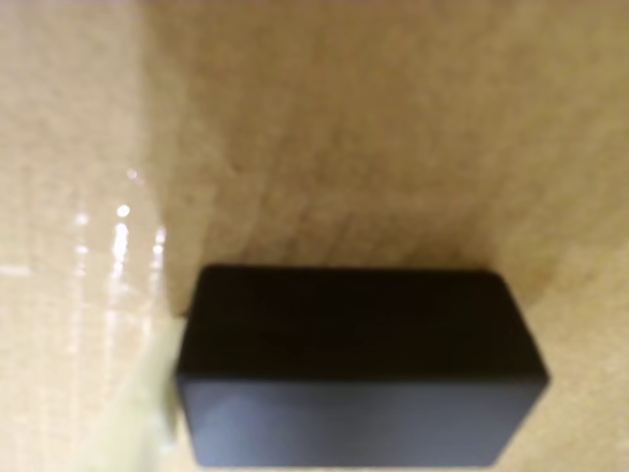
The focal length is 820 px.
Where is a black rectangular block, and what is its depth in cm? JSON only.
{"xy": [311, 368], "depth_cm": 9.0}
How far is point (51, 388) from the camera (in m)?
0.119
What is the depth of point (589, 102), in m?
0.088
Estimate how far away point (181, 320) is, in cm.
10.9
